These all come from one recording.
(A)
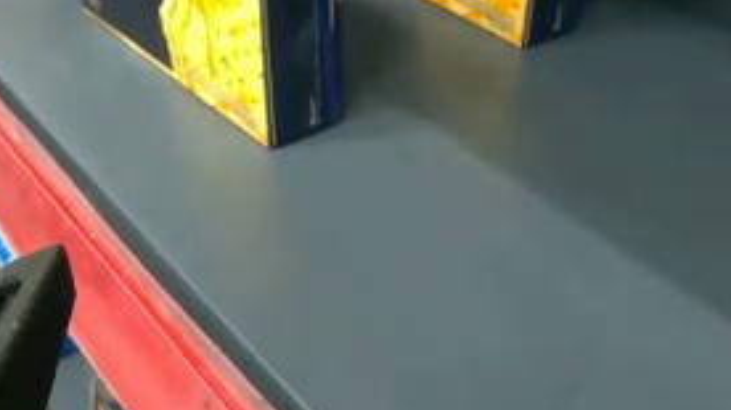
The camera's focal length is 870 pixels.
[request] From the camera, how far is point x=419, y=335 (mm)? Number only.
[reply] 240
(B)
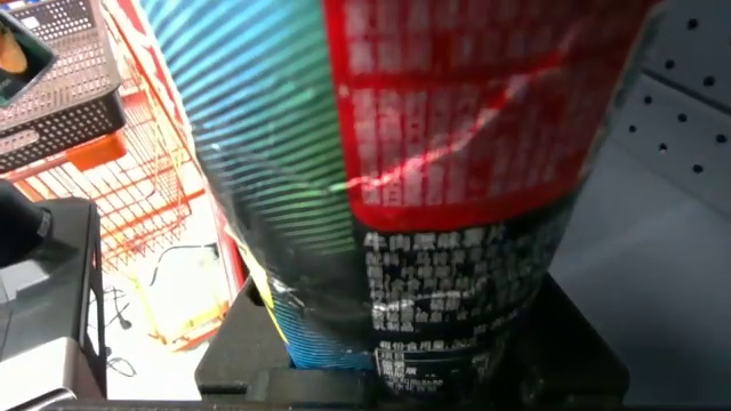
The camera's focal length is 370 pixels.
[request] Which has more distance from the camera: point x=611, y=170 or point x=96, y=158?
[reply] point x=96, y=158
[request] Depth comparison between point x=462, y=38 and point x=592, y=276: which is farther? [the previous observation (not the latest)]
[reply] point x=462, y=38
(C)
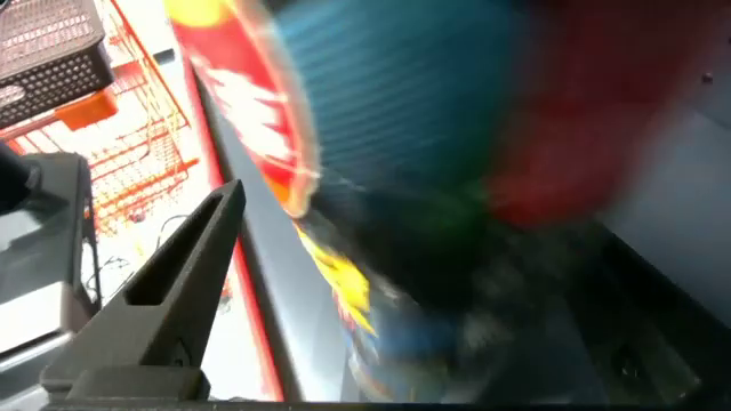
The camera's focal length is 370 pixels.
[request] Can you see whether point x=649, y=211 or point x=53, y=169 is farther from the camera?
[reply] point x=53, y=169
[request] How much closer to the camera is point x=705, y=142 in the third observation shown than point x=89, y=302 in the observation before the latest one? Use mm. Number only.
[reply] 163
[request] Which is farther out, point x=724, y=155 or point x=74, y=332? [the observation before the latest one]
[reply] point x=74, y=332
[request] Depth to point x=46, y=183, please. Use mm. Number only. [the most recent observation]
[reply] 418
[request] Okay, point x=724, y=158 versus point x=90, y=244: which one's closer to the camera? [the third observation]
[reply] point x=724, y=158
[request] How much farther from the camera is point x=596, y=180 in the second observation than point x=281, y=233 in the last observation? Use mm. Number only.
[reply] 55
